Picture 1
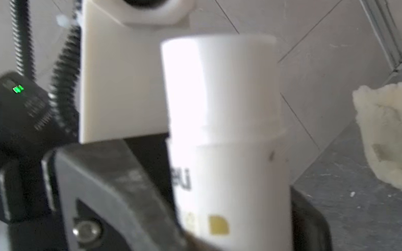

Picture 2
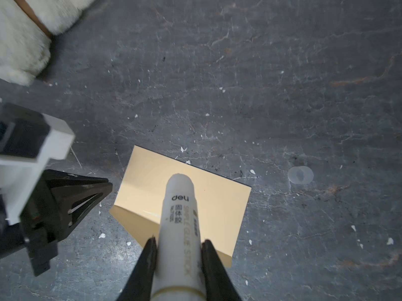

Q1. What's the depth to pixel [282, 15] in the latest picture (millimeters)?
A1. about 341 mm

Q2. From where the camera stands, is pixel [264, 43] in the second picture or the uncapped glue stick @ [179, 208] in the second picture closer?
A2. the uncapped glue stick @ [179, 208] in the second picture

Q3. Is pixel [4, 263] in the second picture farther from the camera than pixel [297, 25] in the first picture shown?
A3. no

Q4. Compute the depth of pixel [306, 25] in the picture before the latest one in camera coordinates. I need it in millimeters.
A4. about 714 mm

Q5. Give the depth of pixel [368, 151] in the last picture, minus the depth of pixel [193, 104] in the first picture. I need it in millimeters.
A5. 233 mm

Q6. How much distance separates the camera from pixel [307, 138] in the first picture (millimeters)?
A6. about 763 mm

